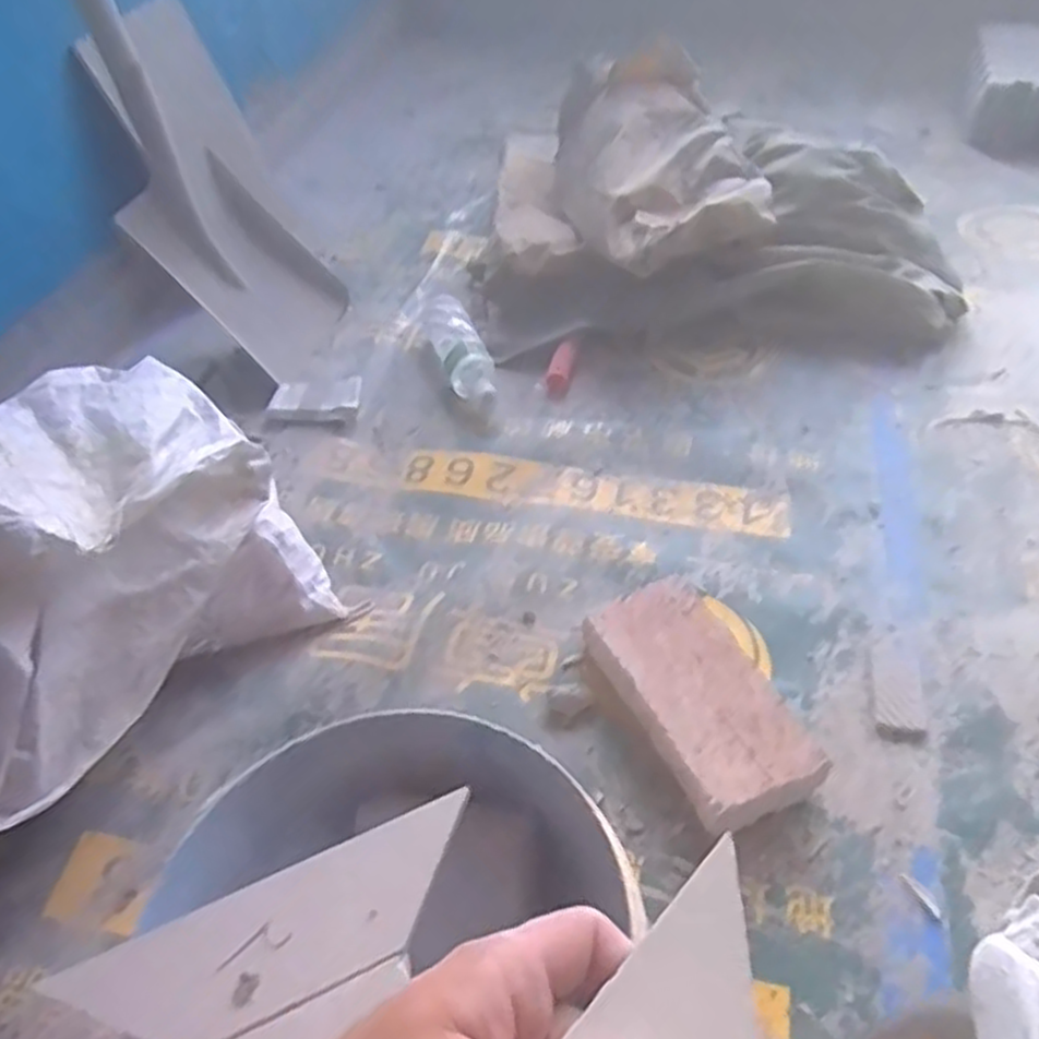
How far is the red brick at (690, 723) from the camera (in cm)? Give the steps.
Endpoints: (632, 592), (781, 810)
Real size ≈ 22.5 cm
Size in pixels = √((781 − 632)² + (810 − 592)²) = 264 px
Focal length ≈ 840 px
Distance = focal length × real size / size in pixels = 840 × 22.5 / 264 = 71.6 cm
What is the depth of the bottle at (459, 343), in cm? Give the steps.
Endpoints: (434, 294), (485, 401)
Real size ≈ 15.2 cm
Size in pixels = √((485 − 434)² + (401 − 294)²) = 119 px
Distance = focal length × real size / size in pixels = 840 × 15.2 / 119 = 107.3 cm
